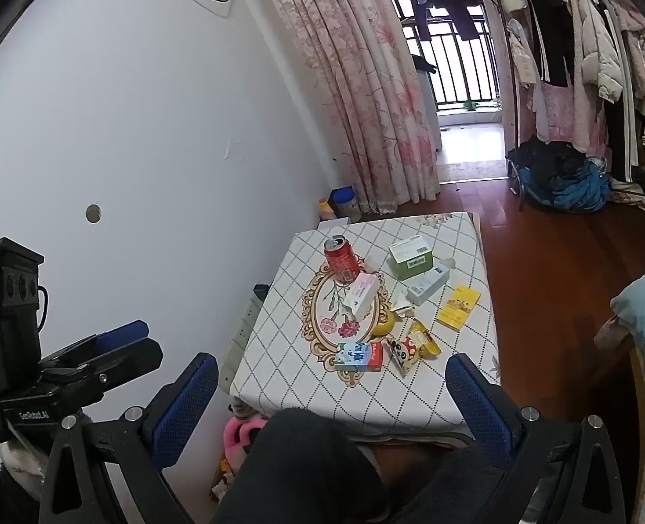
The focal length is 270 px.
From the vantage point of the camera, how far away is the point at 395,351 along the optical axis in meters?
0.46

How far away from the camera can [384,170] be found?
4.659ft

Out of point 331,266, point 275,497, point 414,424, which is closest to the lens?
point 275,497

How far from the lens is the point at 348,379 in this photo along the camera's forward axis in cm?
48.2

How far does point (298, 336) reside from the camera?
1.962ft

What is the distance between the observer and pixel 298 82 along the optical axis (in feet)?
4.32

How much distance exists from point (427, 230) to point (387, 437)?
0.53 meters

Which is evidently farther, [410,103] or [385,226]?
[410,103]

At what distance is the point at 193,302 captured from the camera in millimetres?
718

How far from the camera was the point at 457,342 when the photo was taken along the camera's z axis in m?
0.45

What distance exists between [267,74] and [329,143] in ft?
1.96

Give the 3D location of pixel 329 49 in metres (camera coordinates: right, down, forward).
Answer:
(0.024, -1.003, 0.986)

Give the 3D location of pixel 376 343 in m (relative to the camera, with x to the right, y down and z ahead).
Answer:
(0.103, 0.155, 0.494)

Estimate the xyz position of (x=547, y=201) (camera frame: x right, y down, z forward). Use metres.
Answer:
(1.181, -0.340, 1.037)

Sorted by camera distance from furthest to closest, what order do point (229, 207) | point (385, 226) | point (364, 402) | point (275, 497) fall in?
point (229, 207) > point (385, 226) > point (364, 402) > point (275, 497)

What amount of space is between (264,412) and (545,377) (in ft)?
2.95

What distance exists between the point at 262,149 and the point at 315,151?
1.968 ft

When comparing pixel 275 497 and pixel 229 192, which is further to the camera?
pixel 229 192

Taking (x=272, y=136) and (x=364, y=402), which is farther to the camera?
(x=272, y=136)

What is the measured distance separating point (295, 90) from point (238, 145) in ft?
2.30

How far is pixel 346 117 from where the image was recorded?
49.22 inches

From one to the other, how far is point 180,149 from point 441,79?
2.74 meters

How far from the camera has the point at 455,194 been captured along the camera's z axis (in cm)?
148.4
